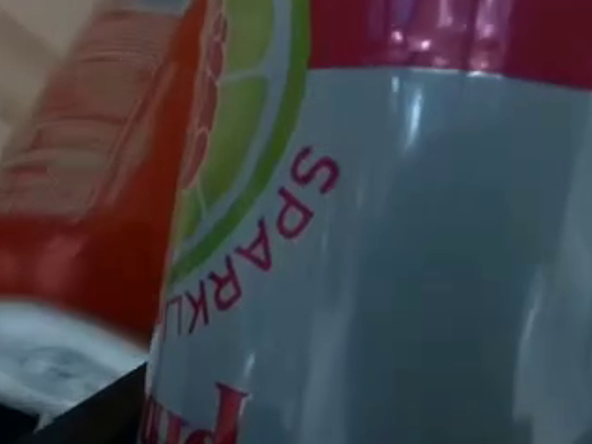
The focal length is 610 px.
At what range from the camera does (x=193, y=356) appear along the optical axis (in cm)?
5.9

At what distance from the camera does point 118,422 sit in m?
0.071

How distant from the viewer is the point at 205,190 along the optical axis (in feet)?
0.205

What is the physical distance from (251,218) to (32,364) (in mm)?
95

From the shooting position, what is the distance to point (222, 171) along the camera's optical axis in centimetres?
6.1

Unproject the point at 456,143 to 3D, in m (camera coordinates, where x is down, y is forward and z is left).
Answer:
(-0.007, 0.051, -0.013)

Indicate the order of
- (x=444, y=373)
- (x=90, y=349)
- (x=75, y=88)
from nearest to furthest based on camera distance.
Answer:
(x=444, y=373)
(x=90, y=349)
(x=75, y=88)

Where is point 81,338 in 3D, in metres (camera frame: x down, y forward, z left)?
(0.023, 0.117, 0.042)

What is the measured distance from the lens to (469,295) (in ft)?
0.164

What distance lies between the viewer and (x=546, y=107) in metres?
0.051

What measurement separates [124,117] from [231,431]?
0.101 metres

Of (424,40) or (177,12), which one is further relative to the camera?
(177,12)

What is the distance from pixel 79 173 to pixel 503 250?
100mm

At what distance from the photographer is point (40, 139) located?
5.39 inches

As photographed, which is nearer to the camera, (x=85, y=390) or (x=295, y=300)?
(x=295, y=300)

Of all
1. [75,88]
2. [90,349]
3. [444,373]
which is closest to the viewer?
[444,373]

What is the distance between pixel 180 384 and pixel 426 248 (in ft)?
0.092

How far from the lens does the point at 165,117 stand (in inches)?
5.52

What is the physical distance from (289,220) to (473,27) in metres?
0.022

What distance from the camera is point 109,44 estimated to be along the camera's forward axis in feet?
0.526

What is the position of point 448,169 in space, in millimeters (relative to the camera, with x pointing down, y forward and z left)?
(-4, 51, -13)

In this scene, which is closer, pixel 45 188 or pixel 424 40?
pixel 424 40

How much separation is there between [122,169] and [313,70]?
82 millimetres
